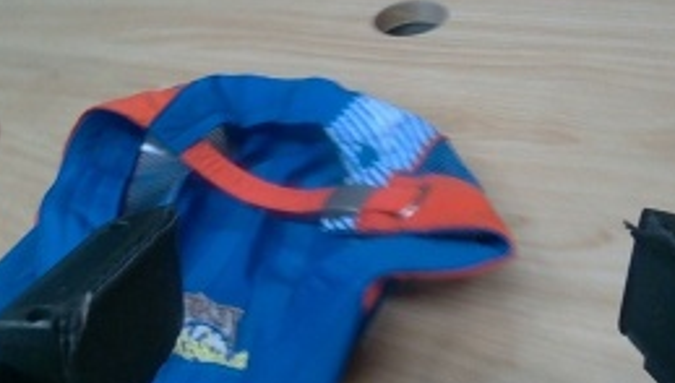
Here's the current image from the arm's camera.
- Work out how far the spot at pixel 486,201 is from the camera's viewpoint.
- 20.3 centimeters.
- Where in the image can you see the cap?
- 225,303
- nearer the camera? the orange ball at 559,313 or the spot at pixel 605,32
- I can't tell, because I don't see any orange ball.
